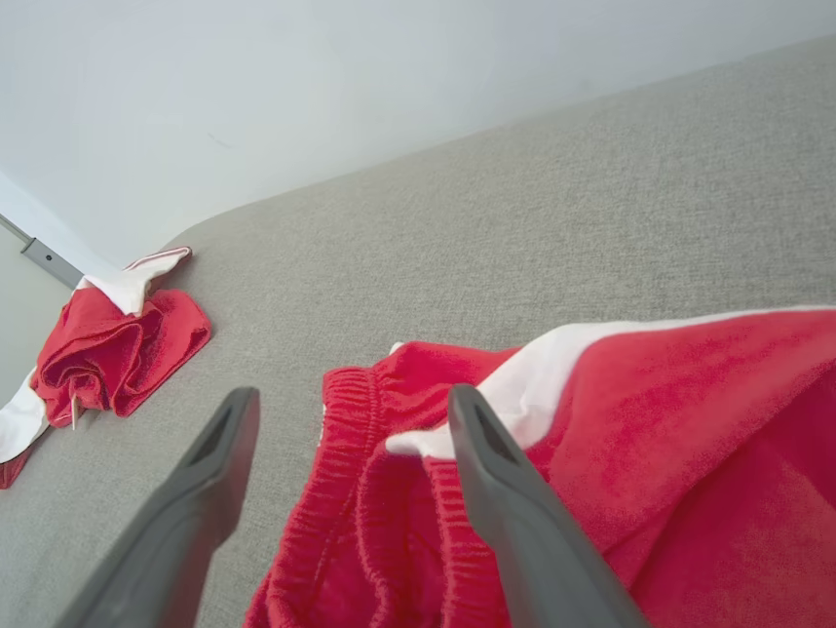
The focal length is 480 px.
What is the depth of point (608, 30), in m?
0.372
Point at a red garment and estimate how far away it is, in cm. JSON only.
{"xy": [112, 353], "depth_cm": 35.1}
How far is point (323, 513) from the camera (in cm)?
14.6
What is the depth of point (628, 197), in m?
0.208
